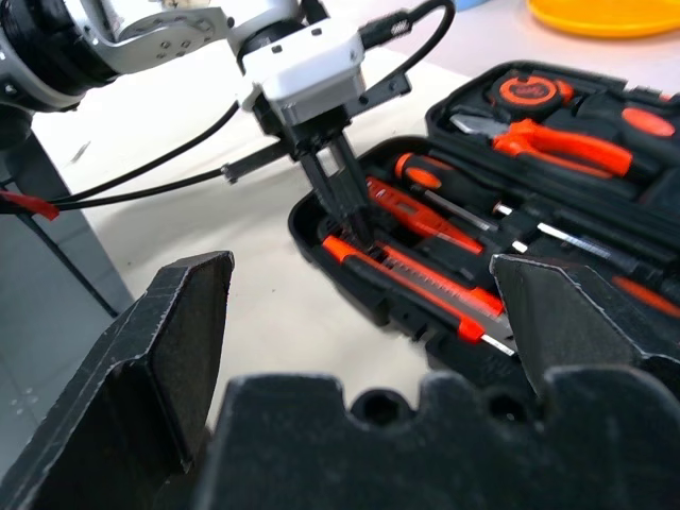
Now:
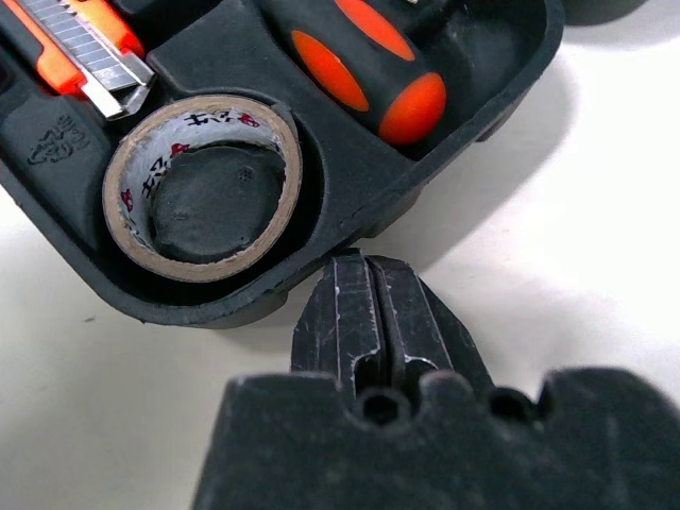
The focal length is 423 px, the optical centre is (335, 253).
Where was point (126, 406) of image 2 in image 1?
out of view
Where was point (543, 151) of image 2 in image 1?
out of view
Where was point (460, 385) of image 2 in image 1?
on the gripper
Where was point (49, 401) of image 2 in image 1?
out of view
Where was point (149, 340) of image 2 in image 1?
out of view
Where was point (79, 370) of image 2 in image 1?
out of view
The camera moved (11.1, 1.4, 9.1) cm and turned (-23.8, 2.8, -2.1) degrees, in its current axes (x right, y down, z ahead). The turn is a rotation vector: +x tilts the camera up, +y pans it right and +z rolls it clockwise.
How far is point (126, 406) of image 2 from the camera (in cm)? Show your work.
Match in image 1: out of view, so can't triangulate
Estimated depth ≈ 11.0 cm
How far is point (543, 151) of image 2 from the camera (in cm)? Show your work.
Match in image 1: out of view, so can't triangulate
Estimated depth ≈ 12.6 cm
